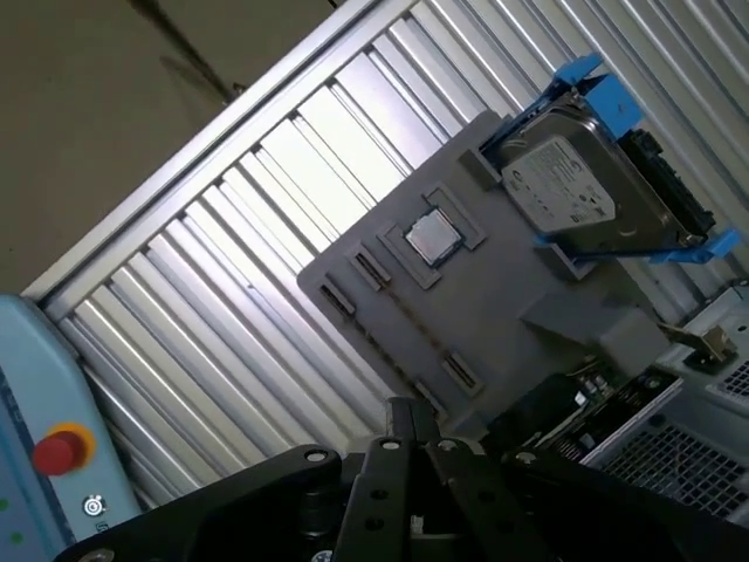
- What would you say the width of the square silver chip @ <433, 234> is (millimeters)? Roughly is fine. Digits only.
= 34
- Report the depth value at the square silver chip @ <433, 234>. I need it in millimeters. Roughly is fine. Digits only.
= 354
